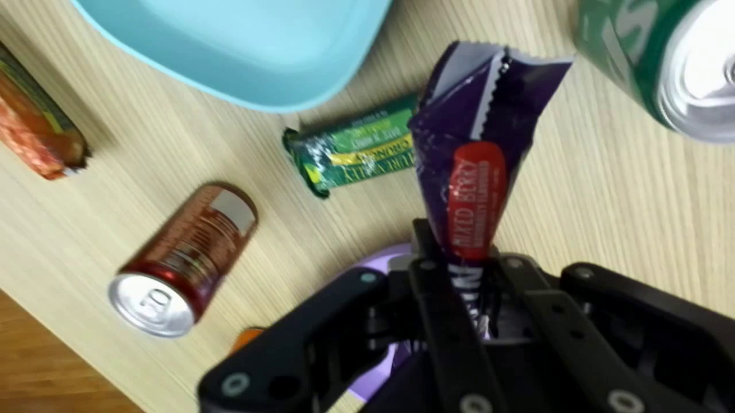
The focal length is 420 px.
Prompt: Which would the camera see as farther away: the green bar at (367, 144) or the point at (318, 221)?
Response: The point at (318, 221).

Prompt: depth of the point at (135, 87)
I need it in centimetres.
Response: 29.1 cm.

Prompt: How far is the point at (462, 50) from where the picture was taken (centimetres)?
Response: 11.5 cm.

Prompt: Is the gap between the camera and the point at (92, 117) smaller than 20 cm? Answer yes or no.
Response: No.

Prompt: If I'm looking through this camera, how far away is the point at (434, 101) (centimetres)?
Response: 11.7 cm.

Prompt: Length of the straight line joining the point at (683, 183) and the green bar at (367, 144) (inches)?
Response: 7.9 in.

